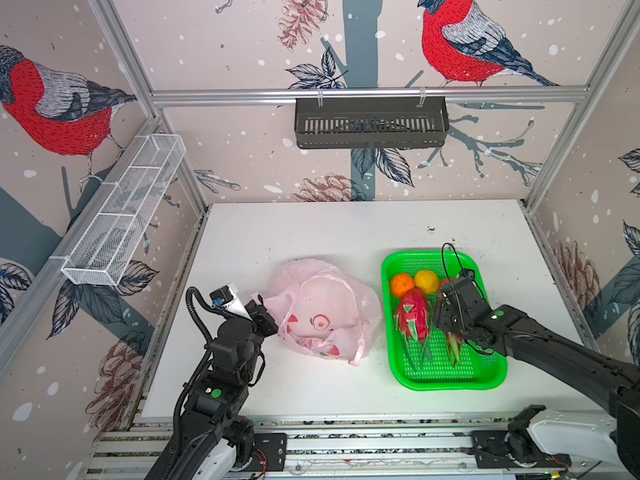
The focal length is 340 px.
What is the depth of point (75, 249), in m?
0.665
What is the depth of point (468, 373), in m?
0.856
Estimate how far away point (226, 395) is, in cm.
57.1
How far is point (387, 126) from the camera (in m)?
1.093
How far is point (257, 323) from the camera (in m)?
0.708
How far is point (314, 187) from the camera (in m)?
1.252
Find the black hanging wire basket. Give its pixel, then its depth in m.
(420, 121), 0.974 m
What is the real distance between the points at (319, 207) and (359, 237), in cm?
21.4
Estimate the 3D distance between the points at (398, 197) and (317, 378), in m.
0.701
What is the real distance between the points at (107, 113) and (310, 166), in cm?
57.7
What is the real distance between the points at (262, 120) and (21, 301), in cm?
71.0
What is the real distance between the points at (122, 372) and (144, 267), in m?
0.271
